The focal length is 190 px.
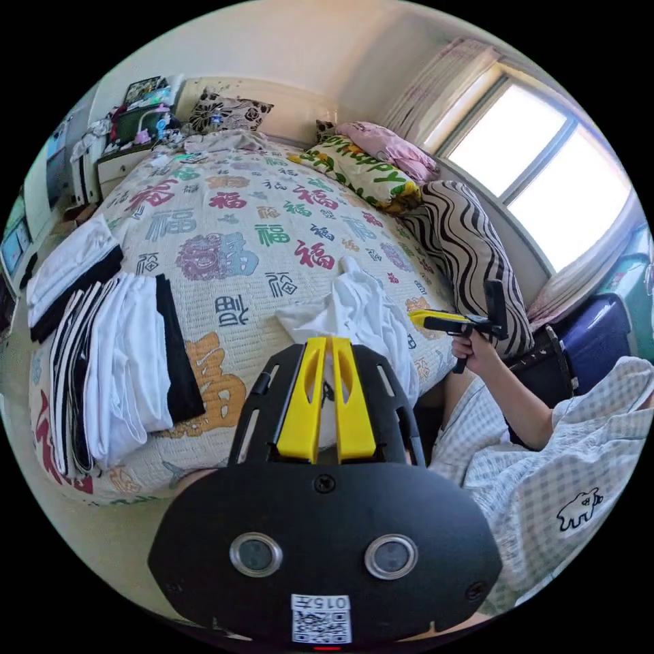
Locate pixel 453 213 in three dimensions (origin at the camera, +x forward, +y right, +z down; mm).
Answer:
(665, 558, -549)

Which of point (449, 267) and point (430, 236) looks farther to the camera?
point (430, 236)

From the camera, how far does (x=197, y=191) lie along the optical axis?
16.48 inches

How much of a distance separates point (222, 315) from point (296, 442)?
299mm

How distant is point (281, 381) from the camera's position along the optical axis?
8.6 cm

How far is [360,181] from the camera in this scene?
2.890 feet

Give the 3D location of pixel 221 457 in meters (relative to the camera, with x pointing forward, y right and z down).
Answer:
(0.201, -0.150, 0.168)

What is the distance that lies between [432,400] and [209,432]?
56.5 centimetres

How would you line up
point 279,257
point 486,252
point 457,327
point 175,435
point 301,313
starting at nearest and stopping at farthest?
1. point 175,435
2. point 457,327
3. point 301,313
4. point 279,257
5. point 486,252

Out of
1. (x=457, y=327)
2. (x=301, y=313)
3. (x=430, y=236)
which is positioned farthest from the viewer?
(x=430, y=236)

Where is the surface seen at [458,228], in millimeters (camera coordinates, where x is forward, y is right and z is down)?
(647, 554, -457)

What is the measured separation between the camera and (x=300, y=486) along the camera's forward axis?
44mm

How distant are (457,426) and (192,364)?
20.80 inches

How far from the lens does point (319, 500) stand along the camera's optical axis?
0.041 metres

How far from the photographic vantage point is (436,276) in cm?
82.1

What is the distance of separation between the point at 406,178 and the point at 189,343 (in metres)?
1.243

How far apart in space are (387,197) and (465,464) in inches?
44.40

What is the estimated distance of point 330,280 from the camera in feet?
1.450

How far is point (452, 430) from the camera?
1.118 feet

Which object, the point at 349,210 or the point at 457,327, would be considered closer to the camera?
the point at 457,327

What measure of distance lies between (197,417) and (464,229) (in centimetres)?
103.7

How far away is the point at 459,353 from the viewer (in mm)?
308

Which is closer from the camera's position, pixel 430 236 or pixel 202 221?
pixel 202 221
